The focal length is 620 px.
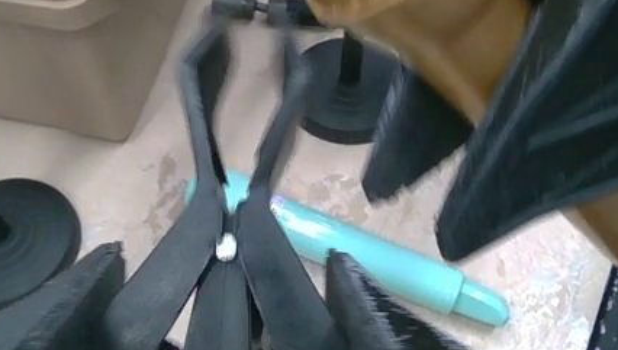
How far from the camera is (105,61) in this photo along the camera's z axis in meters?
0.423

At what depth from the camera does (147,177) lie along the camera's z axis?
0.495 metres

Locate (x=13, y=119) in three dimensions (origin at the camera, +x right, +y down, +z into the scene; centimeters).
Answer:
(-25.5, -4.7, 51.7)

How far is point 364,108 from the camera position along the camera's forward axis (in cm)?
52.1

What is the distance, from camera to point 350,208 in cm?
48.5

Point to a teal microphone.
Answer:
[360,250]

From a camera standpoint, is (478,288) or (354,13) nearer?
(354,13)

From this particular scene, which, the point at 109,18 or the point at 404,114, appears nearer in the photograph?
the point at 404,114

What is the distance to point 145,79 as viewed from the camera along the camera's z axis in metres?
0.510

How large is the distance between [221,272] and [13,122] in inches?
18.36

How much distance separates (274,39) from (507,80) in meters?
0.435

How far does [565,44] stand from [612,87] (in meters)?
0.019

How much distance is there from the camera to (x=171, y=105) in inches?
21.11

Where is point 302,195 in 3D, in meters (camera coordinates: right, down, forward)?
(-0.006, 0.016, 0.490)

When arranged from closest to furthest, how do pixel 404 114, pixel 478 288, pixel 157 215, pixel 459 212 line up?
pixel 459 212 → pixel 404 114 → pixel 478 288 → pixel 157 215

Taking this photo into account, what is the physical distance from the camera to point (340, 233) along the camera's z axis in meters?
0.437

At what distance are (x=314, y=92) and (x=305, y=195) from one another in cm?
9.3

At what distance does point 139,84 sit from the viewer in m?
0.502
